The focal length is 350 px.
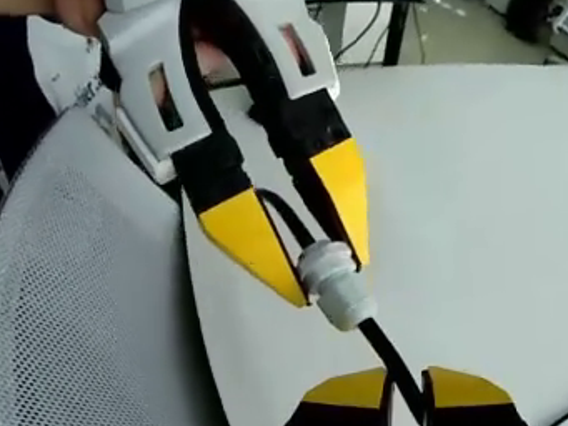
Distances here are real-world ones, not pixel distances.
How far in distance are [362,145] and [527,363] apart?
306mm

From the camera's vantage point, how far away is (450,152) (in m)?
0.405

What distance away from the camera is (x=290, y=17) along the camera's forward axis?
0.129 meters

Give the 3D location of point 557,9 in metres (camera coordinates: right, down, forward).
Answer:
(2.242, -1.855, 2.013)

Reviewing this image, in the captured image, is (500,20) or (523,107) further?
(500,20)

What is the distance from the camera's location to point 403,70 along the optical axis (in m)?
0.542

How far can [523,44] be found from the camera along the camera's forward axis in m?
2.337

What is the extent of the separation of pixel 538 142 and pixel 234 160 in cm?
49.5

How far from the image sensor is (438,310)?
0.276m

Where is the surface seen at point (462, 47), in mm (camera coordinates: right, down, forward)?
(1259, -1263, 2179)

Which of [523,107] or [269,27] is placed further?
[523,107]

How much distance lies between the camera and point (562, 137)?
42.3cm

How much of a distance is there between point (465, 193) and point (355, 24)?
5.472 ft

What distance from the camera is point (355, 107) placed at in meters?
0.470

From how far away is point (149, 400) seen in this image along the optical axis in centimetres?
23.4

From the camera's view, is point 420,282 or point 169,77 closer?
point 169,77

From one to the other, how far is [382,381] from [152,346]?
0.237 metres

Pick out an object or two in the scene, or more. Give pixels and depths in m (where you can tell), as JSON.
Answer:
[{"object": "gland", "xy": [333, 277], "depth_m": 0.120}, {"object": "cable", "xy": [387, 351]}]
